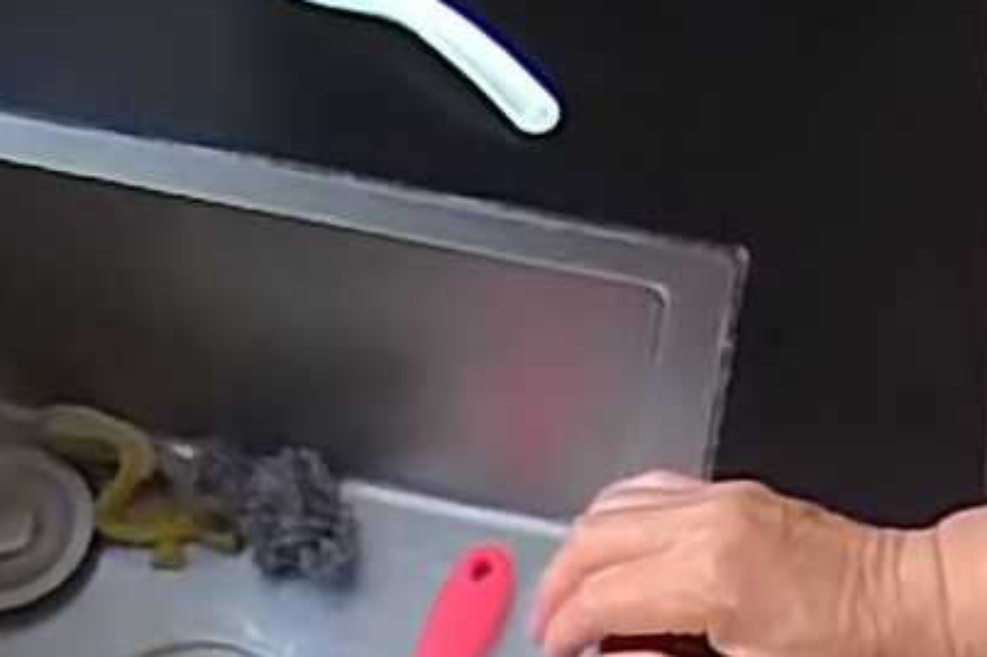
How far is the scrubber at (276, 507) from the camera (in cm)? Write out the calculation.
Opposite edges: (204, 510), (354, 510)
Actual size ≈ 6.8 cm
Size in pixels = 354 - 204 = 150 px
Focal length ≈ 1670 px
Depth = focal length × actual size / size in pixels = 1670 × 6.8 / 150 = 75.7 cm
